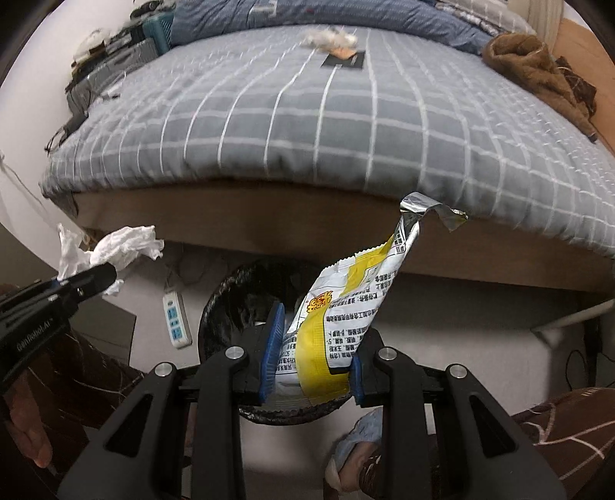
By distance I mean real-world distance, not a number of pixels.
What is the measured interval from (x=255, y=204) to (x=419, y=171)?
203mm

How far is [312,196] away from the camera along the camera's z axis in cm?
26.8

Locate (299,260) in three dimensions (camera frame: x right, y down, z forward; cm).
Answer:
(-2.4, 1.8, 41.6)

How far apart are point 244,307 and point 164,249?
515 mm

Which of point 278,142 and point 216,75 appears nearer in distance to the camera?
point 278,142

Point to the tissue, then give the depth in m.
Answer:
(115, 246), 0.138 m

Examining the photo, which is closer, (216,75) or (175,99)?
(175,99)

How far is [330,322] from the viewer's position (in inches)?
3.40

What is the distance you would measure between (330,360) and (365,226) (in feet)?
0.783

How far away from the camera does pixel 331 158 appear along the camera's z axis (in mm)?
203

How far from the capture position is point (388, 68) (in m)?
0.265

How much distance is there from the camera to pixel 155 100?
26.4 cm

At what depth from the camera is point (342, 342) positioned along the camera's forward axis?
8.2cm

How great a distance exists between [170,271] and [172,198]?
1.598 feet

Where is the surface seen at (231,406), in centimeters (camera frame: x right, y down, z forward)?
(-2.2, 4.2, 5.1)

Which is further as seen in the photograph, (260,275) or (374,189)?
(260,275)

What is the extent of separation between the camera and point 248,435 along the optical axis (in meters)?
0.458

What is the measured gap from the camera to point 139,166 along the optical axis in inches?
9.46
